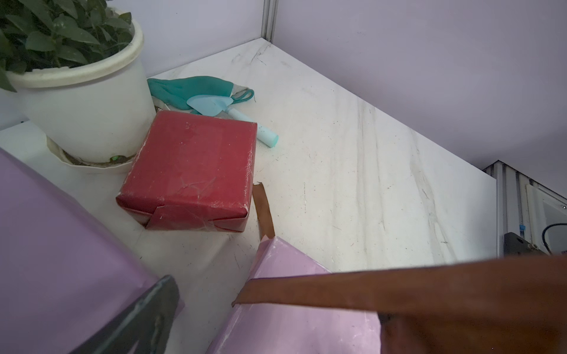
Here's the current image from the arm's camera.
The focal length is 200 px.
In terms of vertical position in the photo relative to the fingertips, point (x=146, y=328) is further down.
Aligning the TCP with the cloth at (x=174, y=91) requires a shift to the left.
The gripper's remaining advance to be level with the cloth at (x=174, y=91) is 35 cm.
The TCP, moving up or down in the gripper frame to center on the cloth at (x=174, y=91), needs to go 5 cm up.
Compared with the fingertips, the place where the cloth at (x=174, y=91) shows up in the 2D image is higher.
